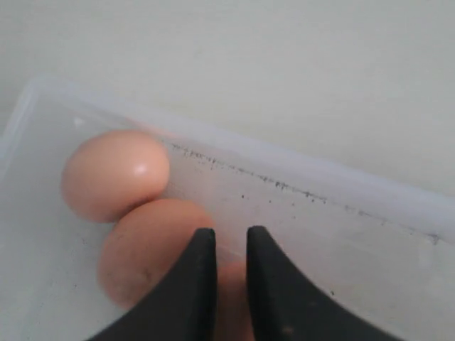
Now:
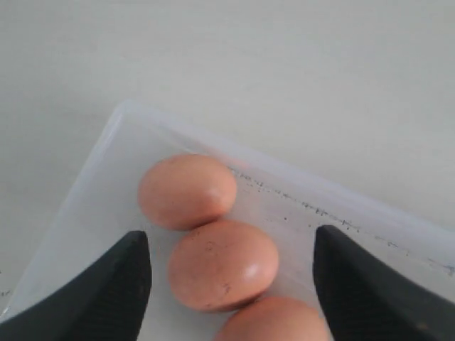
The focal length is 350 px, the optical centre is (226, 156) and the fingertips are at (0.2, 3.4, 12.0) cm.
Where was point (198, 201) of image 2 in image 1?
[124, 185]
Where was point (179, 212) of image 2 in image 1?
[104, 201]
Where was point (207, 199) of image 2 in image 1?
[134, 183]
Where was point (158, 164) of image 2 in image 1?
[82, 146]
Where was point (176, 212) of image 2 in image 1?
[101, 201]
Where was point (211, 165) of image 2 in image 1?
[140, 142]
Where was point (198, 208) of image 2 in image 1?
[125, 194]
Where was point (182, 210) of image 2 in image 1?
[107, 198]
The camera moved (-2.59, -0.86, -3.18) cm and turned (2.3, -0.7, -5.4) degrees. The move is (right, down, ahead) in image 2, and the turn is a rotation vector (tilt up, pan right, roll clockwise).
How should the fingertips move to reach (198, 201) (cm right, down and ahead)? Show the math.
Match in image 1: (124, 185)
Lens distortion: small
With the camera's turn undone = (124, 185) rotated by (-2.3, 0.7, 5.4) degrees = (125, 190)
Parallax in x = 125 - 198 = -73 px
Pixels from centre = 125 - 226 = -101 px
Depth = (focal length × move right - pixels from centre × move ahead) / parallax = (350 × (-2.59) - (-101) × (-3.18)) / (-73) = (-906.5 - 321.18) / (-73) = -1227.68 / (-73) = 16.8 cm
Right of the camera = (x - centre x) × depth / focal length = (198 - 226) × 16.8 / 350 = -1.3 cm
Down from the camera = (y - centre y) × depth / focal length = (201 - 156) × 16.8 / 350 = 2.2 cm
From the fingertips = (right, down, depth) - fingertips = (-1.3, 2.2, 16.8) - (0.2, 3.4, 12.0) = (-1.5, -1.2, 4.8) cm
If I closed now, would that point be between the fingertips? no
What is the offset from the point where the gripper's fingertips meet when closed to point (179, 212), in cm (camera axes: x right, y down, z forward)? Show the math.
Match in image 1: (104, 201)
Lens distortion: small
With the camera's turn undone = (104, 201) rotated by (-2.3, 0.7, 5.4) degrees = (104, 204)
Parallax in x = 104 - 179 = -75 px
Pixels from centre = 104 - 226 = -122 px
Depth = (focal length × move right - pixels from centre × move ahead) / parallax = (350 × (-2.59) - (-122) × (-3.18)) / (-75) = (-906.5 - 387.96) / (-75) = -1294.46 / (-75) = 17.3 cm
Right of the camera = (x - centre x) × depth / focal length = (179 - 226) × 17.3 / 350 = -2.3 cm
Down from the camera = (y - centre y) × depth / focal length = (212 - 156) × 17.3 / 350 = 2.8 cm
From the fingertips = (right, down, depth) - fingertips = (-2.3, 2.8, 17.3) - (0.2, 3.4, 12.0) = (-2.5, -0.6, 5.3) cm
If I closed now, would that point be between the fingertips? no
